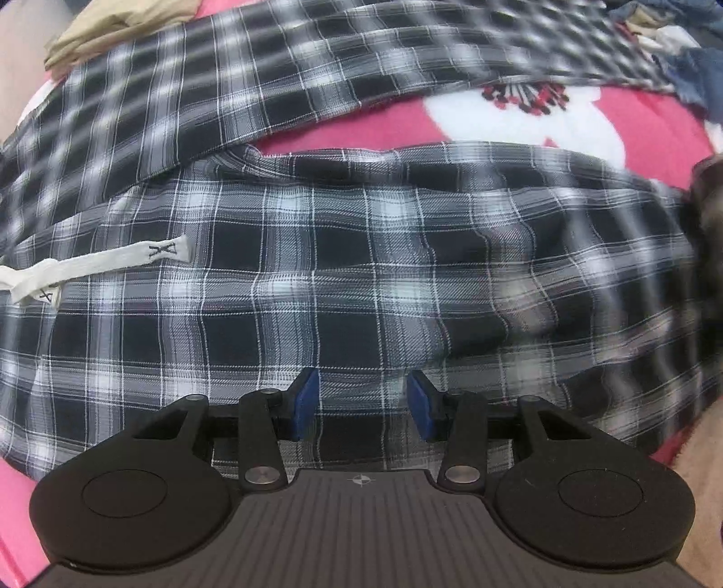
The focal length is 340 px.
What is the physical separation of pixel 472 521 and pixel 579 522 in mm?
21

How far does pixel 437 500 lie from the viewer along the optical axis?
2.23 inches

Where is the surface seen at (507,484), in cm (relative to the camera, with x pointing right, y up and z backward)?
(2.9, -3.7, -5.7)

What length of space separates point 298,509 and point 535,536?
0.043 meters

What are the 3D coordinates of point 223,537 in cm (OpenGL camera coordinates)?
(-2.4, -4.1, -4.4)

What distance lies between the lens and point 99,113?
1.458 feet

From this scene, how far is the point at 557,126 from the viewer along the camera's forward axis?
0.463 meters

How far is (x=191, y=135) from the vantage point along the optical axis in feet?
1.374

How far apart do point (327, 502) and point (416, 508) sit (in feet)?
0.055

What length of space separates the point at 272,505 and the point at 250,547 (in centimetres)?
1.2

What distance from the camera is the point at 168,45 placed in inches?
19.76

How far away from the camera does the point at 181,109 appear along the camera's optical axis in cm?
43.7

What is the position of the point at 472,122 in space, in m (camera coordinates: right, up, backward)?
(0.165, 0.268, -0.449)

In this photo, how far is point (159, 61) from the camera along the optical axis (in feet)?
1.588

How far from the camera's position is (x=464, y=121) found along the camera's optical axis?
0.449 metres

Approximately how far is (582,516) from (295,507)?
0.055m

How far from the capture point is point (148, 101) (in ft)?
1.471
